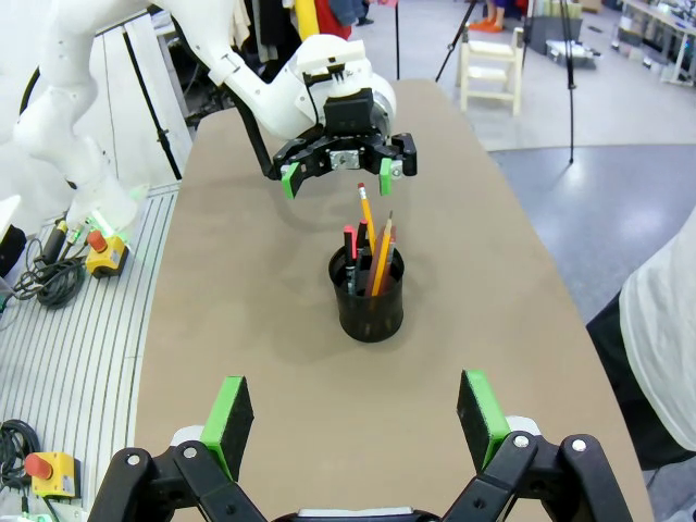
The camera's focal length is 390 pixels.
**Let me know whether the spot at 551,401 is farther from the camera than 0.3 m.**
Yes

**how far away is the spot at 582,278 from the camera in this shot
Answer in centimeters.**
159.7

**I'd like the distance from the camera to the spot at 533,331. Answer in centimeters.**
46.2

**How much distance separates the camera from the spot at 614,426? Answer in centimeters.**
36.5

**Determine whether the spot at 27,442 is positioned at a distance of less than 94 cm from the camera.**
Yes

